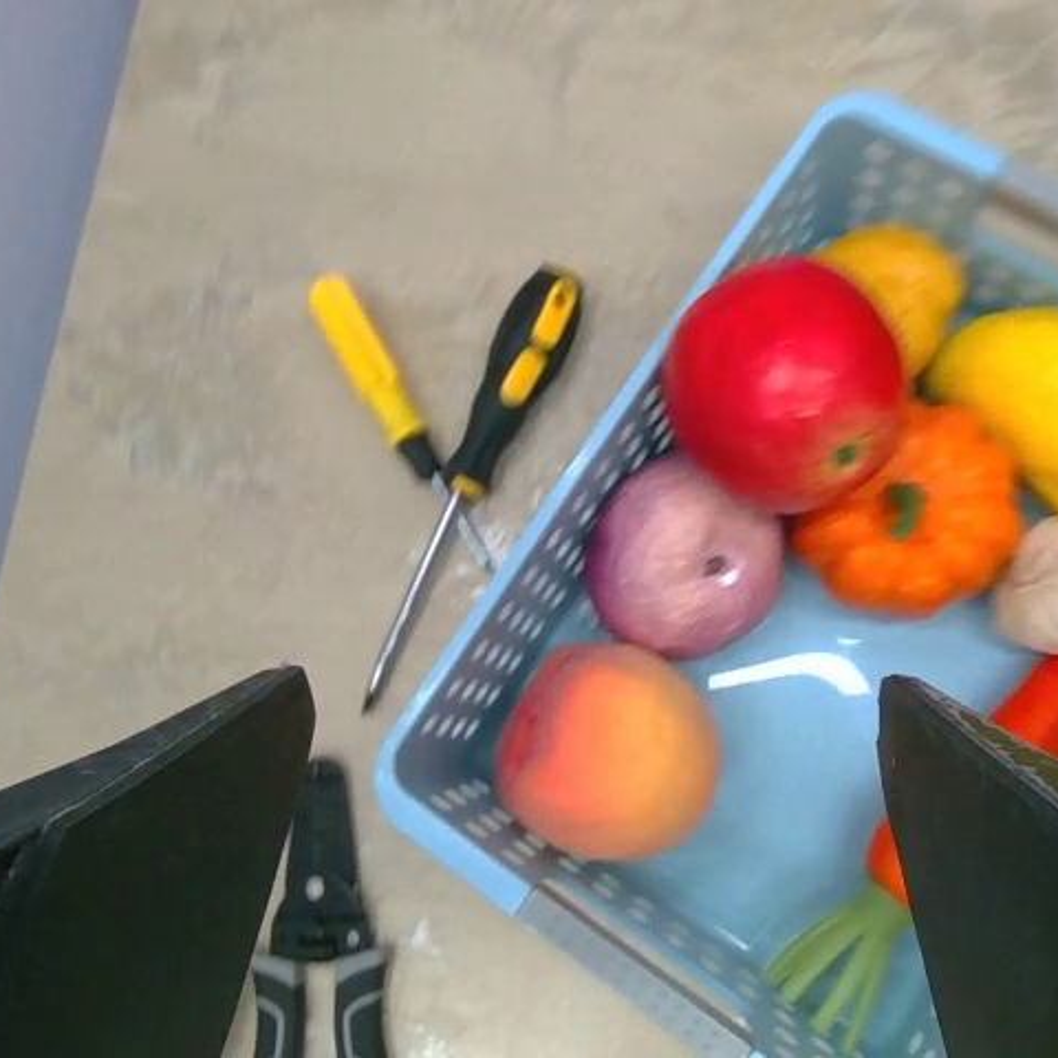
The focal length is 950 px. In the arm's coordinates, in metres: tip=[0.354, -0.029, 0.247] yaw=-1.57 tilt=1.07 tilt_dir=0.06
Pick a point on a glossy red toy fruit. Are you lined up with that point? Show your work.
Glossy red toy fruit: pixel (785, 380)
Where the gripper would land if it went straight down: (663, 725)
Offset right in the picture ~ 0.040 m
Offset up in the picture ~ 0.098 m
Picture right, in the arm's axes = (cos(yaw), sin(yaw)) = (cos(-1.57), sin(-1.57)) = (0.001, -1.000)
Picture up, in the arm's axes = (-sin(yaw), cos(yaw)) = (1.000, 0.001)
Move = offset right * picture right + offset up * picture up = 0.040 * (0.001, -1.000) + 0.098 * (1.000, 0.001) = (0.098, -0.040) m
Target = tip + move = (0.354, -0.029) + (0.098, -0.040) = (0.452, -0.069) m
Length of the move = sqrt(0.098**2 + (-0.040)**2) = 0.106 m
Lined up (within 0.02 m)? 0.106 >= 0.02, so no
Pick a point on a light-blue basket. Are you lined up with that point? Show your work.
Light-blue basket: pixel (675, 924)
Where the gripper would land if it went straight down: (663, 725)
Offset right in the picture ~ 0.000 m
Offset up in the picture ~ -0.068 m
Picture right, in the arm's axes = (cos(yaw), sin(yaw)) = (cos(-1.57), sin(-1.57)) = (0.001, -1.000)
Picture up, in the arm's axes = (-sin(yaw), cos(yaw)) = (1.000, 0.001)
Move = offset right * picture right + offset up * picture up = 0.000 * (0.001, -1.000) + (-0.068) * (1.000, 0.001) = (-0.068, 0.000) m
Target = tip + move = (0.354, -0.029) + (-0.068, 0.000) = (0.286, -0.029) m
Length of the move = sqrt((-0.068)**2 + 0.000**2) = 0.068 m
Lined up (within 0.02 m)? 0.068 >= 0.02, so no
